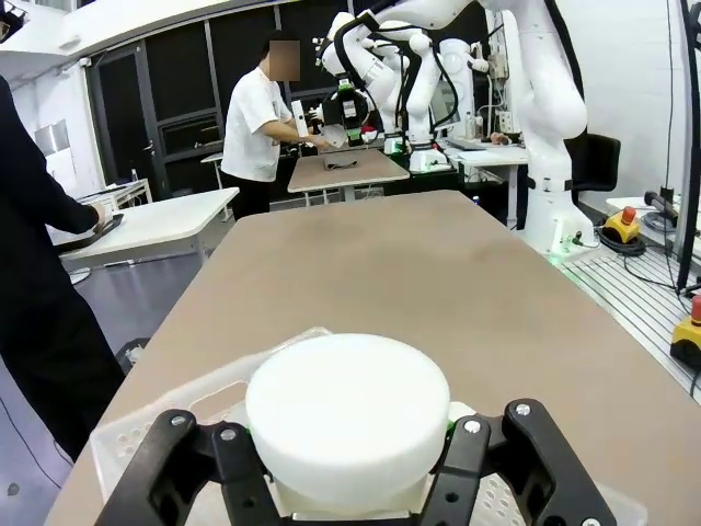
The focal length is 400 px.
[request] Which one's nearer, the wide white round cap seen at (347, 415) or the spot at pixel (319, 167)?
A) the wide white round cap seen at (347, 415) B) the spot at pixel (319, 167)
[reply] A) the wide white round cap seen at (347, 415)
